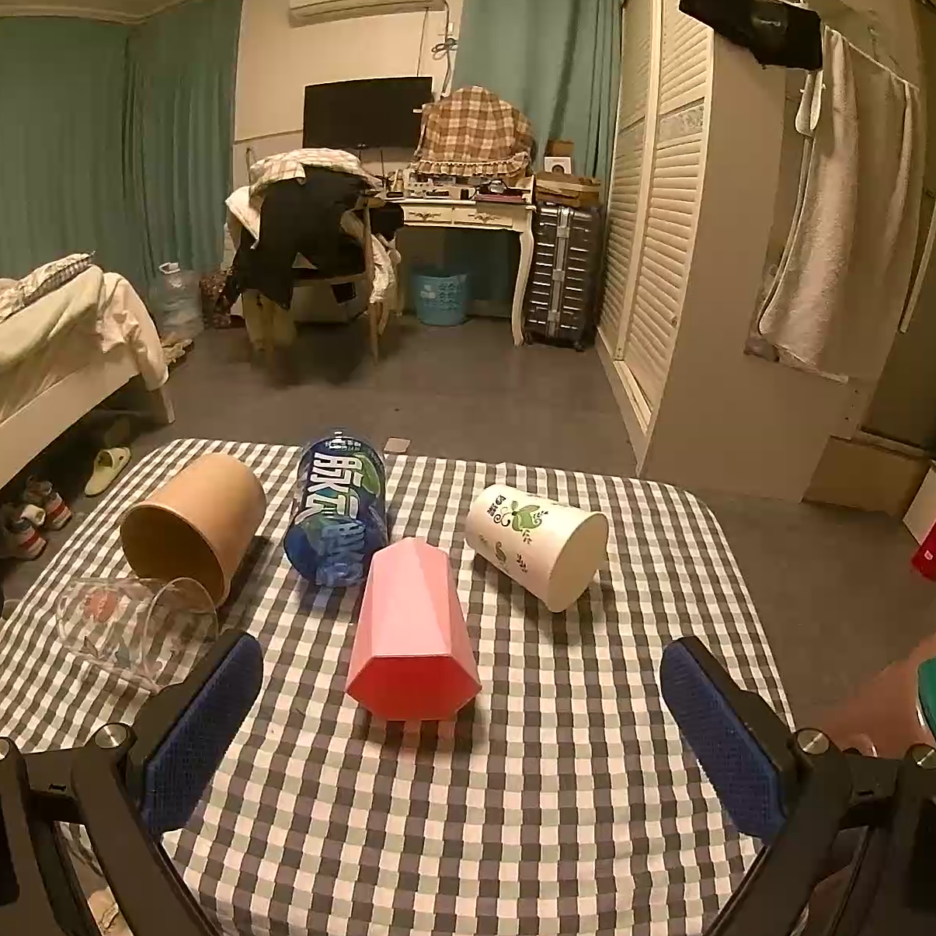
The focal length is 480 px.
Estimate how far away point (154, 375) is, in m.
1.341
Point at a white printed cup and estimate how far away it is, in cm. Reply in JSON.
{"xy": [537, 542], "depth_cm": 29.0}
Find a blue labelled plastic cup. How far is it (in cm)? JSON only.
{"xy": [335, 511], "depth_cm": 28.8}
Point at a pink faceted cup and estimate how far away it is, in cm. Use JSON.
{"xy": [413, 637], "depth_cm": 22.2}
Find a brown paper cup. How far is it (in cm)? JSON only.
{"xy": [192, 523], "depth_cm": 24.9}
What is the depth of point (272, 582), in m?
0.319
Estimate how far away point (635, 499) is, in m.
0.424
